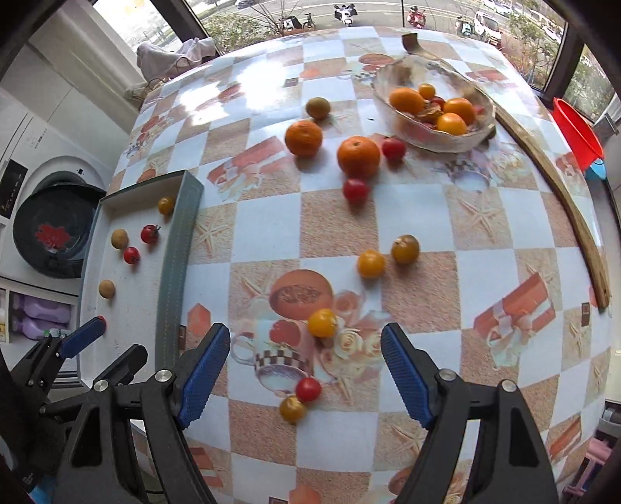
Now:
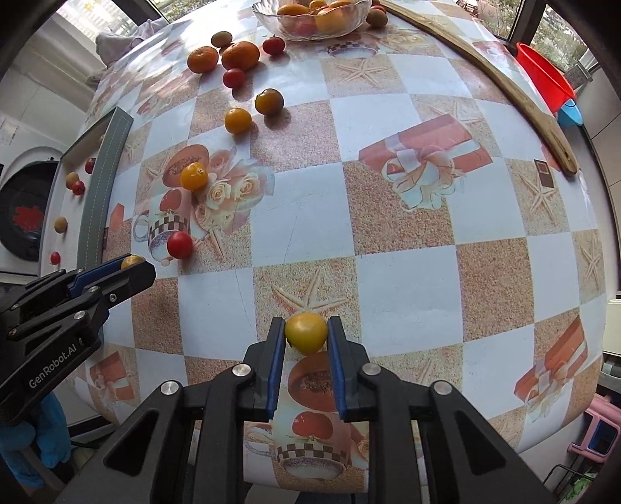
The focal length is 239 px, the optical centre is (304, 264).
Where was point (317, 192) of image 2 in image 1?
[439, 356]
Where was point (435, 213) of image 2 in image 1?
[511, 369]
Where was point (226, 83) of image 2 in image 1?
[346, 197]
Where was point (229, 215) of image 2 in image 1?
[360, 367]
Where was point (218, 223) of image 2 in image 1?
[347, 372]
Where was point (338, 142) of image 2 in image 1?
[460, 308]
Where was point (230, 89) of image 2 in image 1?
[347, 202]
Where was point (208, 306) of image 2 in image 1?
[330, 436]
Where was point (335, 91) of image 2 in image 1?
[459, 240]
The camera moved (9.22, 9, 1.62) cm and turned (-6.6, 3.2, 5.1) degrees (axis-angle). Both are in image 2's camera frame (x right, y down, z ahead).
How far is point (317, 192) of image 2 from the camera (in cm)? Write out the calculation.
Match in image 1: (439, 356)
Lens distortion: too large to triangulate
Depth by eye ≈ 14.9 cm
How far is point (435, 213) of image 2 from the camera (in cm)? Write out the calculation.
Match in image 1: (511, 369)
Lens distortion: too large to triangulate
Depth by eye ≈ 13.3 cm
